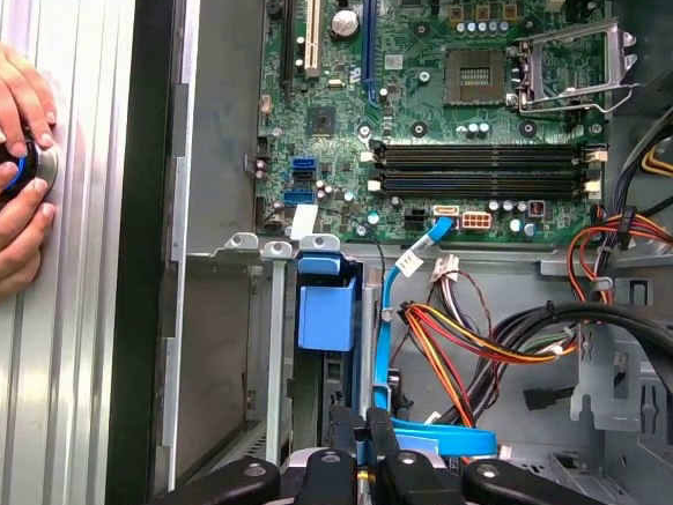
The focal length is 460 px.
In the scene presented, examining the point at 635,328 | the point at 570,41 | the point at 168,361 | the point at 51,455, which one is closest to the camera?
the point at 168,361

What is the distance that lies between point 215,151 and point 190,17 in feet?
0.303

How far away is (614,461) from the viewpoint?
0.938 ft

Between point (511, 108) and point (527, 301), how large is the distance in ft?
0.442

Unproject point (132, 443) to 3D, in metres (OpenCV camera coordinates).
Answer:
(-0.082, 0.077, 0.181)

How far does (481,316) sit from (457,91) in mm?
159

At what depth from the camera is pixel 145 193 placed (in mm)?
187

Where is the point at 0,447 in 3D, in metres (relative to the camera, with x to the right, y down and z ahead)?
(-0.285, 0.166, 0.380)

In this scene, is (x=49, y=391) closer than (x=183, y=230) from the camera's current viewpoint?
No

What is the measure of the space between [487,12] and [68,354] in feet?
1.375

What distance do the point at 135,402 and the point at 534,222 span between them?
0.263 m

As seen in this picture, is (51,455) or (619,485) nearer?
(619,485)

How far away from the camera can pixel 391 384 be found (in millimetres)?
292

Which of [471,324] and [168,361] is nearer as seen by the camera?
[168,361]

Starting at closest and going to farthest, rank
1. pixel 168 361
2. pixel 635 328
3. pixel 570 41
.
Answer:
pixel 168 361 → pixel 635 328 → pixel 570 41

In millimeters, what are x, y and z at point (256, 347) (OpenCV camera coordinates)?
(-61, 72, 348)

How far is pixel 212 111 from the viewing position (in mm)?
271

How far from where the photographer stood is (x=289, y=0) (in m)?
0.336

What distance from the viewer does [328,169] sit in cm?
33.2

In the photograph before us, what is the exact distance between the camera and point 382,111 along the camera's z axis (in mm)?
330

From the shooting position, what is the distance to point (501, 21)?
1.052ft

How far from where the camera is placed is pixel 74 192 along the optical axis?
0.385 m

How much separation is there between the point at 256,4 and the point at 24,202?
0.239 meters
